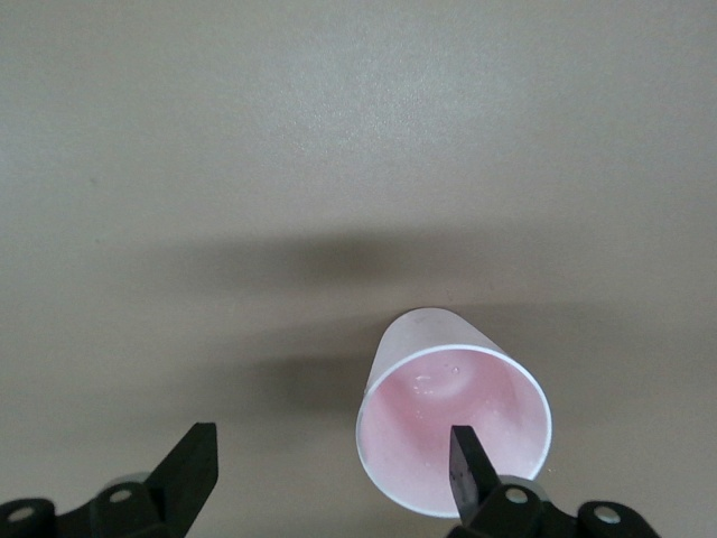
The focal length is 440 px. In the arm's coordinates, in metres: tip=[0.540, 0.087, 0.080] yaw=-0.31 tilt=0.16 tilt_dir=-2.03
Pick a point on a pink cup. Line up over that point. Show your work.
Pink cup: pixel (439, 376)
Where the gripper would land: (346, 349)
Offset right in the picture ≈ 0.050 m
Offset up in the picture ≈ -0.013 m
Picture right, in the arm's axes = (cos(yaw), sin(yaw)) = (cos(-0.31), sin(-0.31)) = (0.952, -0.305)
Picture up, in the arm's axes = (-sin(yaw), cos(yaw)) = (0.305, 0.952)
Move = offset right × picture right + offset up × picture up = 0.050 × (0.952, -0.305) + (-0.013) × (0.305, 0.952) = (0.044, -0.028) m
Target = tip + move = (0.540, 0.087) + (0.044, -0.028) = (0.584, 0.059) m
Length of the move = √(0.044² + (-0.028)²) = 0.052 m
Already lined up (within 0.02 m)? 0.052 ≥ 0.02, so no
